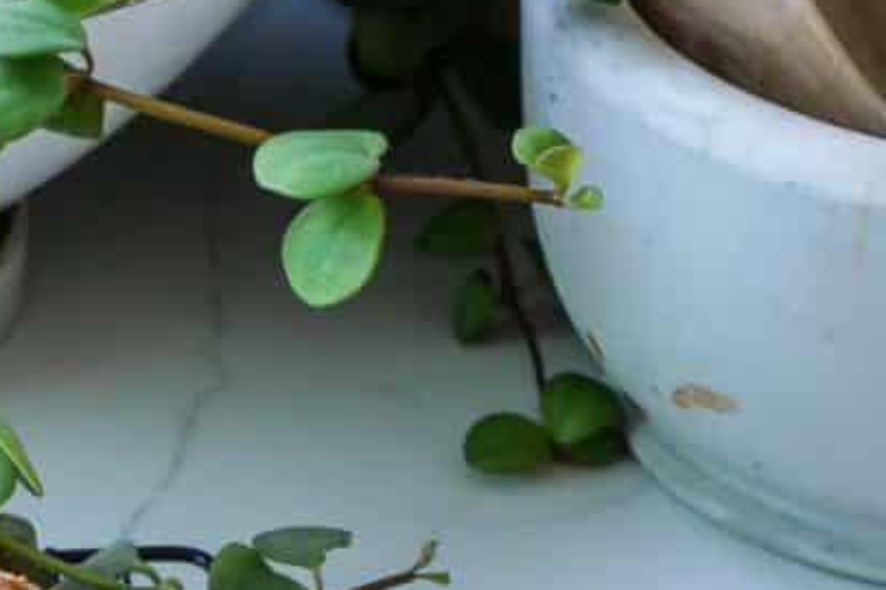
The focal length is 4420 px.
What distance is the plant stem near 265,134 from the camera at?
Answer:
roughly 108.6 cm
